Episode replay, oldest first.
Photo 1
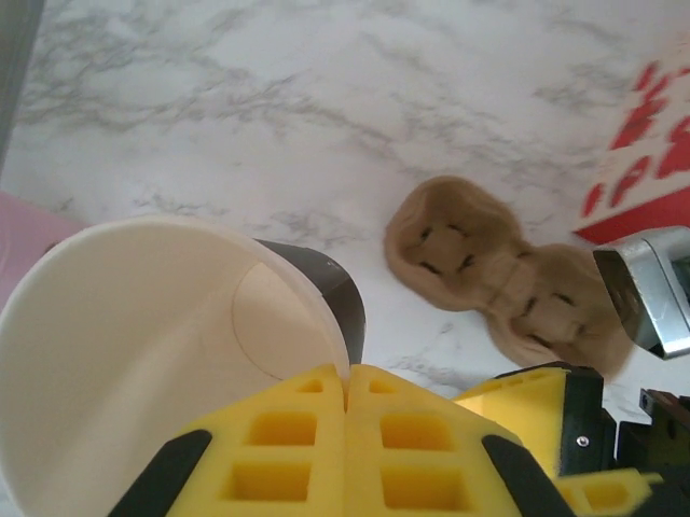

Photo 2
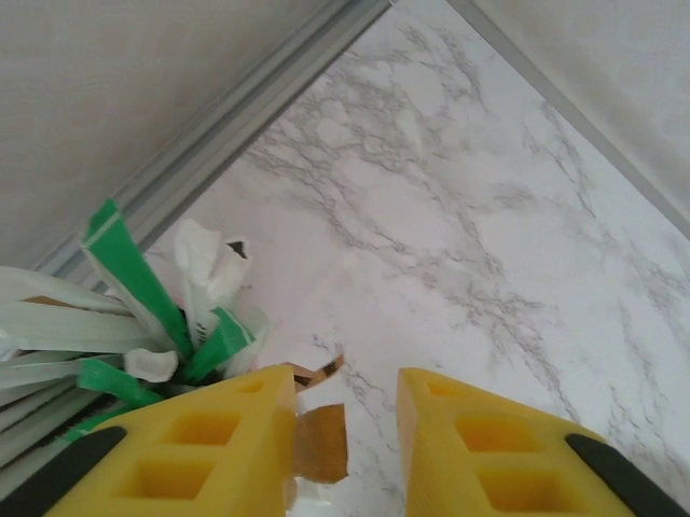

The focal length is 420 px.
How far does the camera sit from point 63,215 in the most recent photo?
Approximately 31.5 centimetres.
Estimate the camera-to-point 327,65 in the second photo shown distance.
Around 37.9 centimetres.
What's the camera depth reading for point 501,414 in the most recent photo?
I'd estimate 7.1 centimetres.
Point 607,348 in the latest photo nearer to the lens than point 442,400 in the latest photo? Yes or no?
no
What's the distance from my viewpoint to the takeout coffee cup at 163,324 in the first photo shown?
14.9 centimetres.
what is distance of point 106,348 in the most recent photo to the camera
Approximately 15.8 centimetres.
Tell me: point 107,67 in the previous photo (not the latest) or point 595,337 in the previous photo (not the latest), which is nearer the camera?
Point 595,337 in the previous photo (not the latest), by the look of it.
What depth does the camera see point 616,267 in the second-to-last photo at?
Close to 15.9 centimetres.
